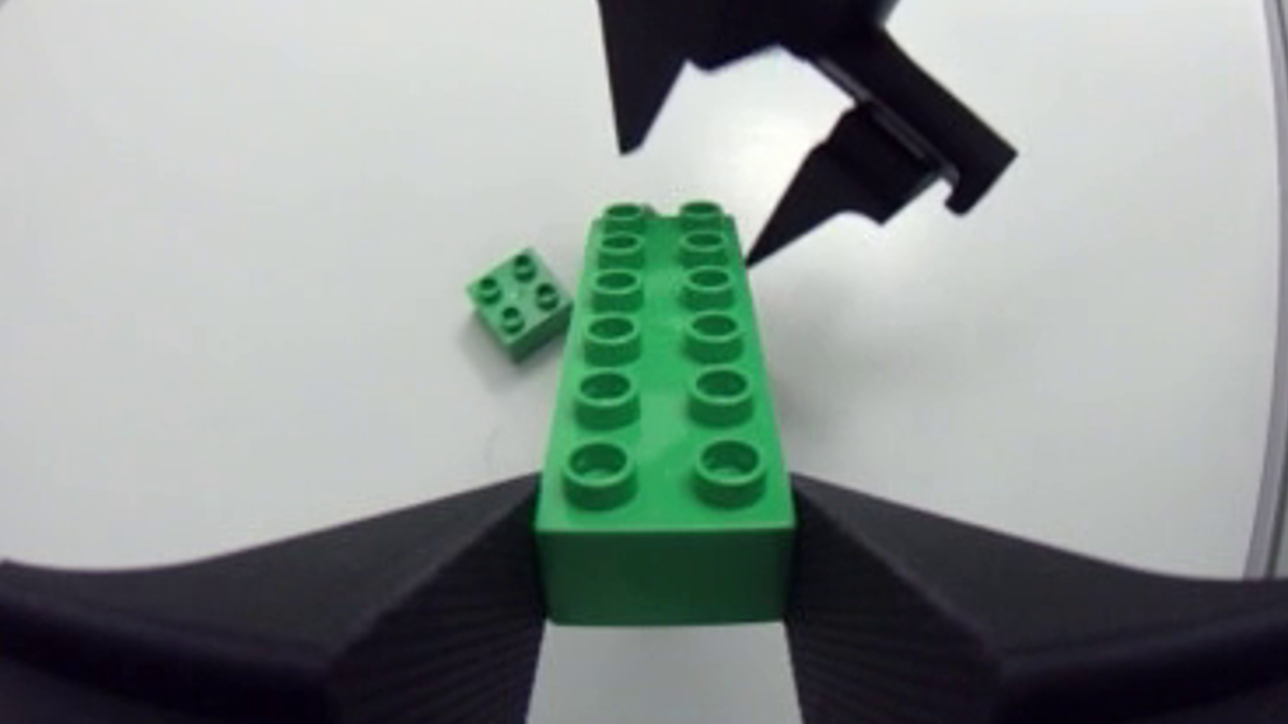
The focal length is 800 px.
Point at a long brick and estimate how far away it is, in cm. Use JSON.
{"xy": [666, 358], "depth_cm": 12.2}
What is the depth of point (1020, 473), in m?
0.286
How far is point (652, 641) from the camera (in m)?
0.259
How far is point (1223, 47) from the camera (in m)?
0.407
